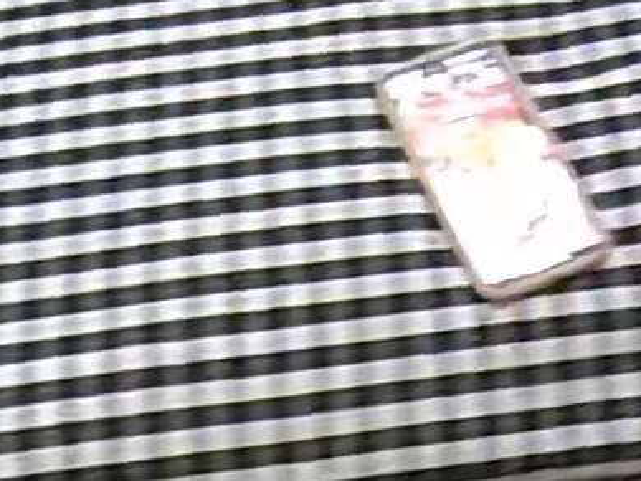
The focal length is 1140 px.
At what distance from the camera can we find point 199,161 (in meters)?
0.69

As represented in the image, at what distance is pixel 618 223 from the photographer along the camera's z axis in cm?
63.3

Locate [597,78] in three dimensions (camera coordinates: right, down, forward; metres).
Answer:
(0.169, -0.099, 0.686)

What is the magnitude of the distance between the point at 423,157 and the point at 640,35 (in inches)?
6.42

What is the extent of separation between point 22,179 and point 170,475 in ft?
0.65

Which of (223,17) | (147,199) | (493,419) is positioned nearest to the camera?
(493,419)

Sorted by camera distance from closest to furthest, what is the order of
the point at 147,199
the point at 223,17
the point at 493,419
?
the point at 493,419 → the point at 147,199 → the point at 223,17

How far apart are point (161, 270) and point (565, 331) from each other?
0.23m

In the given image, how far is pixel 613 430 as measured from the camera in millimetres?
611

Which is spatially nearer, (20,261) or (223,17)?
(20,261)

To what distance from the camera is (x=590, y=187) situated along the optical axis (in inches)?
25.40

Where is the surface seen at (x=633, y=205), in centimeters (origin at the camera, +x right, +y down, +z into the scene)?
(17.8, -2.0, 63.5)

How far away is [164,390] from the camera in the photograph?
63.1cm

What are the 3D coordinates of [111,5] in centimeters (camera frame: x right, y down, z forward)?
(-13.4, -15.2, 76.8)

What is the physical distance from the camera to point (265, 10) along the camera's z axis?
741 mm

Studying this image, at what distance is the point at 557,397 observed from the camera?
2.014 feet

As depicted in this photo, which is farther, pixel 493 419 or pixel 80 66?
pixel 80 66

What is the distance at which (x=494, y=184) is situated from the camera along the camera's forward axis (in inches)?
25.61

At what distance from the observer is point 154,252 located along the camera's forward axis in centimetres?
66.6

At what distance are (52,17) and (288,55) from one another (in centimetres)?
16.3

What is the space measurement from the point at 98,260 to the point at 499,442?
0.25 meters

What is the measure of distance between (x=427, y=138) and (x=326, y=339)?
13.3 cm
